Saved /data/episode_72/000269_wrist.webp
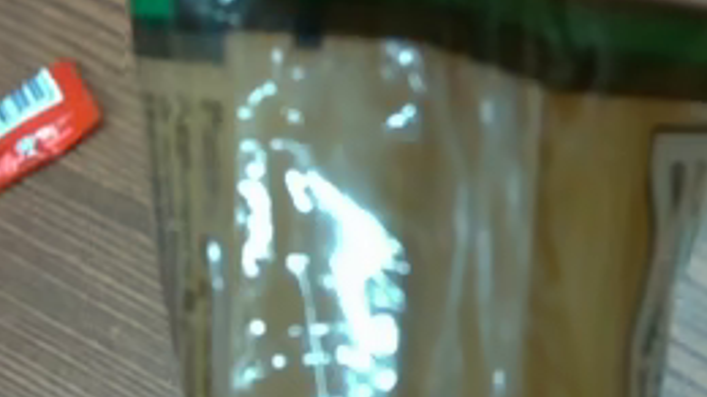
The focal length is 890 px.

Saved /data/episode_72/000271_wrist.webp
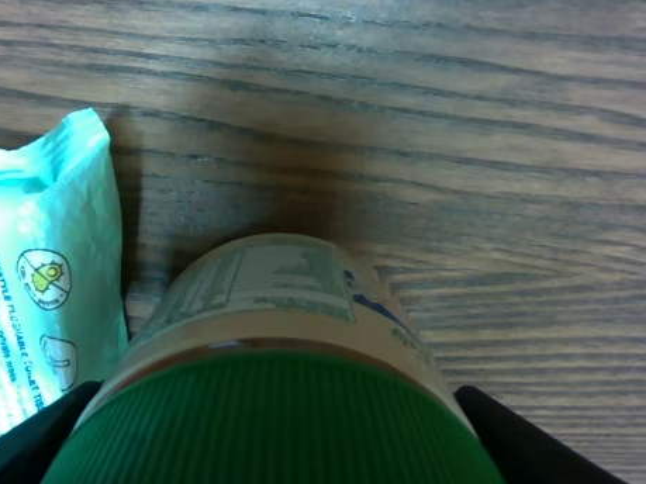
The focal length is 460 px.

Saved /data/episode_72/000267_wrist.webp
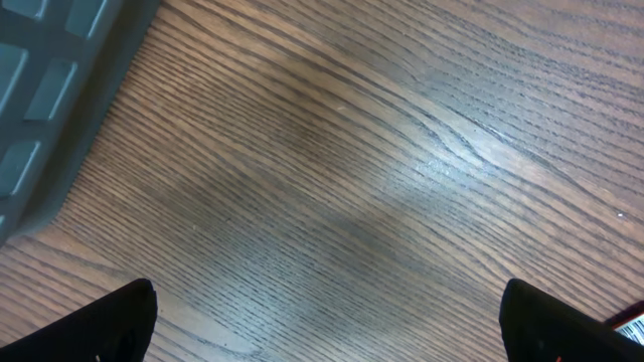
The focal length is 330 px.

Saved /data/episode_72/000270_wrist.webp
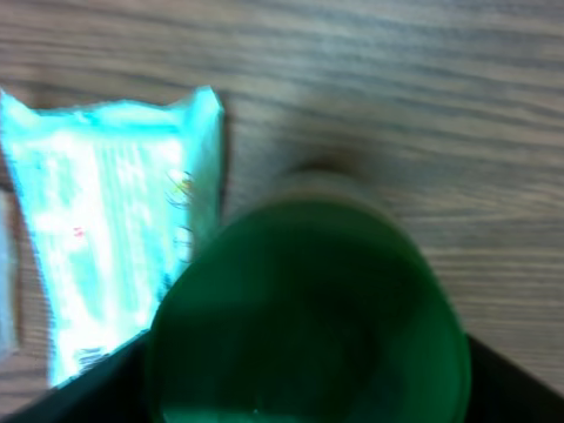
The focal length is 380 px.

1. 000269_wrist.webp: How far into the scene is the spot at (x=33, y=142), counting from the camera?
345 mm
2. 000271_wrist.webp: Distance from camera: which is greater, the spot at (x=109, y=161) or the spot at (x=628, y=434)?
the spot at (x=628, y=434)
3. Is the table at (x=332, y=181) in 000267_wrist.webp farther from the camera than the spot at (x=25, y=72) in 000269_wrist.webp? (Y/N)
N
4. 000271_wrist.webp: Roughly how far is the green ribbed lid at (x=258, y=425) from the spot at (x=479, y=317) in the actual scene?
88 mm
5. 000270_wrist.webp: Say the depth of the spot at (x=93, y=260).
144 mm
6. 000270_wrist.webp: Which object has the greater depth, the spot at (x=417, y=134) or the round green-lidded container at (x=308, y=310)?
the spot at (x=417, y=134)
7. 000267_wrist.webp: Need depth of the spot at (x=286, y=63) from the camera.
166 mm
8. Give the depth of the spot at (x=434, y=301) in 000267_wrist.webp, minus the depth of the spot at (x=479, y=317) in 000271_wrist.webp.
45 mm
